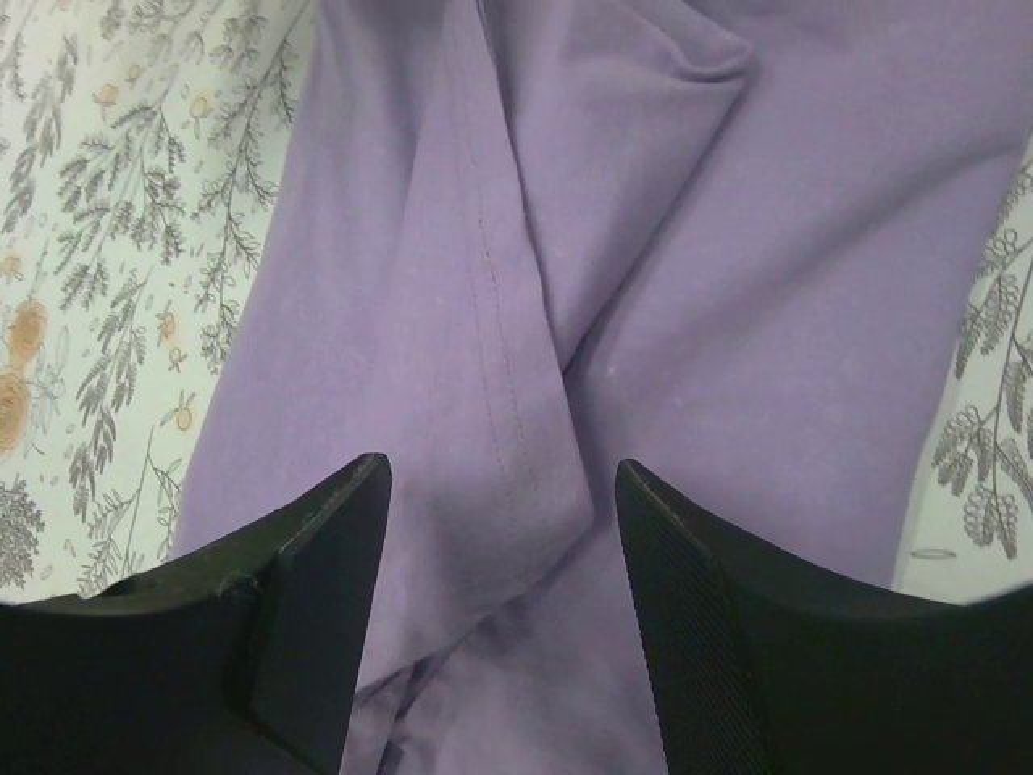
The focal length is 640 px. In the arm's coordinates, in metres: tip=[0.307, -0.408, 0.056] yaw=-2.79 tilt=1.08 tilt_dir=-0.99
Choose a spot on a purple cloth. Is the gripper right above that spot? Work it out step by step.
Purple cloth: pixel (583, 234)
Where the gripper would land: (515, 471)
Error right in the picture ≈ 0.019 m
Error up in the picture ≈ 0.059 m
Picture right, in the arm's axes = (cos(yaw), sin(yaw)) = (cos(-2.79), sin(-2.79)) = (-0.939, -0.344)
Picture up, in the arm's axes = (-sin(yaw), cos(yaw)) = (0.344, -0.939)
Move = error right × picture right + error up × picture up = 0.019 × (-0.939, -0.344) + 0.059 × (0.344, -0.939) = (0.002, -0.062) m
Target = tip + move = (0.307, -0.408) + (0.002, -0.062) = (0.309, -0.470) m
Distance to move = √(0.002² + (-0.062)²) = 0.062 m
Lined up (within 0.02 m)? 0.062 ≥ 0.02, so no
